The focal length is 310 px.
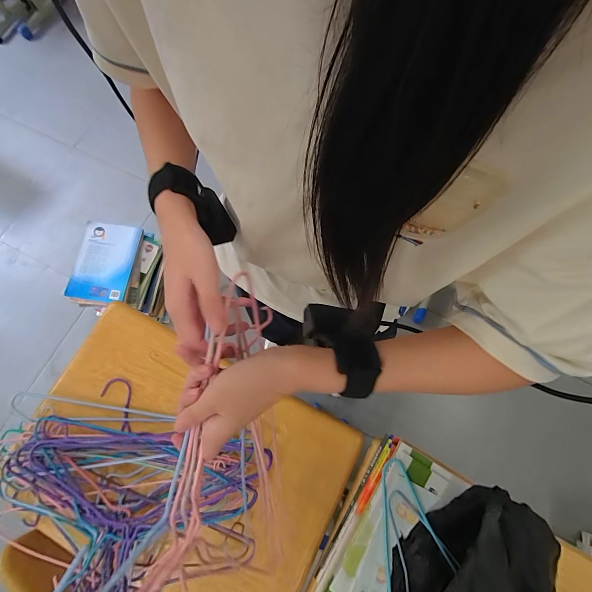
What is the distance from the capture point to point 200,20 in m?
0.168

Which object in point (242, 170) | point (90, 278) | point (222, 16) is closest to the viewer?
point (222, 16)

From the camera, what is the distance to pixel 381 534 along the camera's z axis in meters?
0.480

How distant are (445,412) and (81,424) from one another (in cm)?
120.6

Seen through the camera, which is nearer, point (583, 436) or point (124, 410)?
point (124, 410)

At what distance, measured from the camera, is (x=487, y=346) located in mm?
252

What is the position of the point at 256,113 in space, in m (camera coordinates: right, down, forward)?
(-0.025, -0.115, 0.195)

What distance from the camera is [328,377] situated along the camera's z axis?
0.244 metres

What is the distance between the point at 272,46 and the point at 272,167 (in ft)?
0.239

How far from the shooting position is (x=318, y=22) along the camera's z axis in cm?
15.0

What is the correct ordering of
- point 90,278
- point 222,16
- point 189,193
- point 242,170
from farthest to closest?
point 90,278, point 189,193, point 242,170, point 222,16

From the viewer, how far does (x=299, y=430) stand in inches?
22.74

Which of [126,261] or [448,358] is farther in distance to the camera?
[126,261]

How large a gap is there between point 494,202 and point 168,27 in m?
0.216

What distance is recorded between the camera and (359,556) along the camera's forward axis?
0.476 m

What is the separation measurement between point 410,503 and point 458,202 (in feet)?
1.583

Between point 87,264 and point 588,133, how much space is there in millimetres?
1319

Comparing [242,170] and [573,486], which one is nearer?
[242,170]

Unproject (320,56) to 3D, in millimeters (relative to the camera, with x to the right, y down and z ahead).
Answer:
(12, -119, 155)

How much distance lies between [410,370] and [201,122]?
0.260 m

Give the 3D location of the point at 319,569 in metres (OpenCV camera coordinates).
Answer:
(0.038, 0.442, 0.502)

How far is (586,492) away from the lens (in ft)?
3.701

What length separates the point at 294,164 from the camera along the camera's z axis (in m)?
0.216
